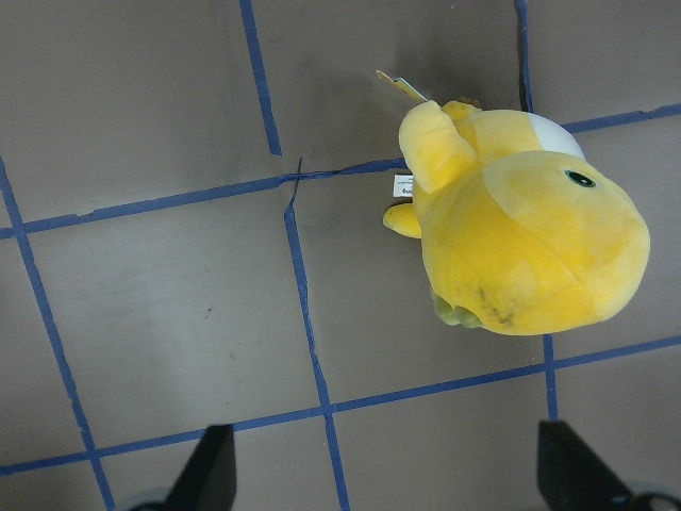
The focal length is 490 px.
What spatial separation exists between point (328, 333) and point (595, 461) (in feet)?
1.23

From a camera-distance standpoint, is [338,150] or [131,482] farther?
[131,482]

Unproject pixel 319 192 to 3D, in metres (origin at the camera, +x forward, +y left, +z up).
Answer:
(0.457, 0.020, 0.060)

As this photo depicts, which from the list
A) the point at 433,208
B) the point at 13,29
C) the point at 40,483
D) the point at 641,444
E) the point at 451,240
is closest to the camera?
the point at 451,240

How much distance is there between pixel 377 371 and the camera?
0.50 meters

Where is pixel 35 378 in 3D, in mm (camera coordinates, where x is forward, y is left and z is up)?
(478, 297, -118)

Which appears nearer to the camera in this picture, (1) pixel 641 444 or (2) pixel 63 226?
(2) pixel 63 226

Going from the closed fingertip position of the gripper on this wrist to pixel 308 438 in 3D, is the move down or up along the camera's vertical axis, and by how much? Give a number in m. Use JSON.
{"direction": "down", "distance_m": 0.129}

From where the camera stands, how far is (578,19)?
17.27 inches

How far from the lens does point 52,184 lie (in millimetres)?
441

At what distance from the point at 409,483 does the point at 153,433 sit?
27.1cm

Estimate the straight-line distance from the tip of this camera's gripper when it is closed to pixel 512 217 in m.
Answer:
0.15

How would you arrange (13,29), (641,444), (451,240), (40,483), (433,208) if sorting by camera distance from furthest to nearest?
(641,444), (40,483), (13,29), (433,208), (451,240)

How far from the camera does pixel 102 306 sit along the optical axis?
0.47m

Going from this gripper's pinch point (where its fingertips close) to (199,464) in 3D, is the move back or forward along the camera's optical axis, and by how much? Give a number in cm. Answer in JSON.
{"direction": "back", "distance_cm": 3.8}

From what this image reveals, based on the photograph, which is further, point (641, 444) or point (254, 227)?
point (641, 444)

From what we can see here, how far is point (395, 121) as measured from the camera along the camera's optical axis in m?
0.45

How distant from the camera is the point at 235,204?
45.5 cm

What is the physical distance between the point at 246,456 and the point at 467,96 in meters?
0.41

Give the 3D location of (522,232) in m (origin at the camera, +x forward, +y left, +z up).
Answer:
(0.257, -0.094, 0.013)

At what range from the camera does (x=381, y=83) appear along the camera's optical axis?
1.442ft

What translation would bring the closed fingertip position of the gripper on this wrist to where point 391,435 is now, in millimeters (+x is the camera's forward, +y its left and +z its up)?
(354, -39, -128)

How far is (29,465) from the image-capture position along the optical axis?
49.7 centimetres

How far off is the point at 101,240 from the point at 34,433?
0.21 metres

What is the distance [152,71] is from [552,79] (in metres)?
0.36

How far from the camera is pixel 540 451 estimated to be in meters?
0.14

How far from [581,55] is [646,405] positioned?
0.37m
